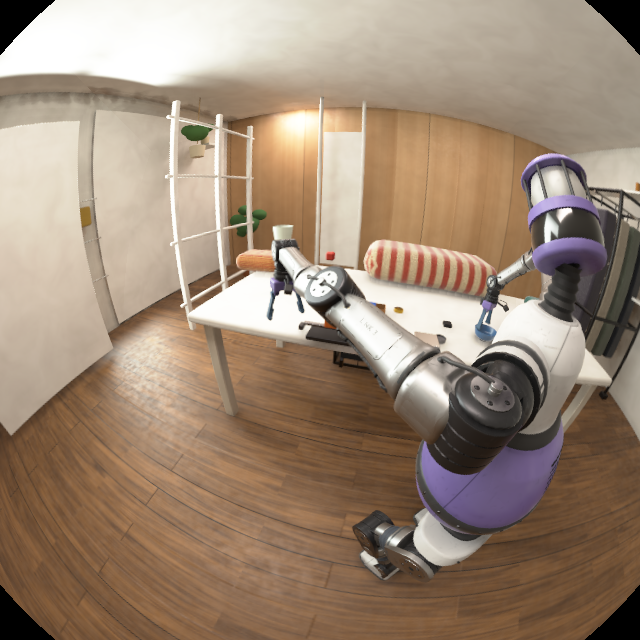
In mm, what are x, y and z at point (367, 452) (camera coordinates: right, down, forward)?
(283, 790, 1331)

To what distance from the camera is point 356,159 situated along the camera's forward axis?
10.287 feet

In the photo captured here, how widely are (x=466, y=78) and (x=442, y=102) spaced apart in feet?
2.908

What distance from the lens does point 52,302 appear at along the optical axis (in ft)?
4.063

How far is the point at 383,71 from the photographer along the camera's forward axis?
5.627 feet

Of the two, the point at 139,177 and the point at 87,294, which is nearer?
the point at 87,294

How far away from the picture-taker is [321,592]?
608 mm

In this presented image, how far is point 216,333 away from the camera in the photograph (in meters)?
1.247

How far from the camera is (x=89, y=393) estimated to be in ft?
4.781

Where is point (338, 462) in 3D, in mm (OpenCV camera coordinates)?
(106, 816, 1271)

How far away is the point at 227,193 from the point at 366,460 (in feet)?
15.780

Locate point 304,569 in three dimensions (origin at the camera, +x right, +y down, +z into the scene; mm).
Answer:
(-69, 1105, 712)

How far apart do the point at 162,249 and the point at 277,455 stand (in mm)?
3155

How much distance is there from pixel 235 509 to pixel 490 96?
4367mm

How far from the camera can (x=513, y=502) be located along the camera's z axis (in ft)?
0.867

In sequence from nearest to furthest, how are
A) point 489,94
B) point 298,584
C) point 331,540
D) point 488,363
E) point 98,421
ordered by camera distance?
1. point 488,363
2. point 298,584
3. point 331,540
4. point 98,421
5. point 489,94

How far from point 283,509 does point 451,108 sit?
4634 mm

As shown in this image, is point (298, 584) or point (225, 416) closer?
point (298, 584)

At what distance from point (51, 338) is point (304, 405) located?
228.5 cm

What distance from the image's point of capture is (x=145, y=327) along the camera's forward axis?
8.189 ft

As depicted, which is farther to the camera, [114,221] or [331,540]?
[114,221]

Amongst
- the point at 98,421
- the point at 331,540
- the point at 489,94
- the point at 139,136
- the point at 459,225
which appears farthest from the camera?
the point at 459,225

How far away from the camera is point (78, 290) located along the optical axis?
150.1cm
